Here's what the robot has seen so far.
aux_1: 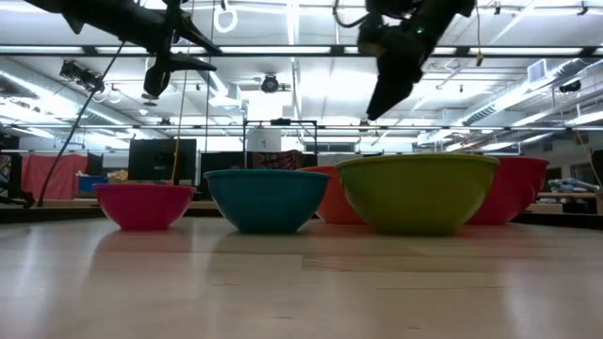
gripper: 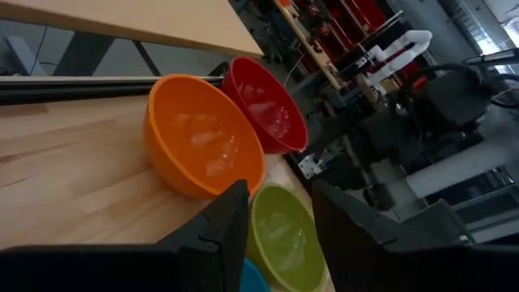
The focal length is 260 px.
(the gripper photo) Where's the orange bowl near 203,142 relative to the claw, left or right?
Left
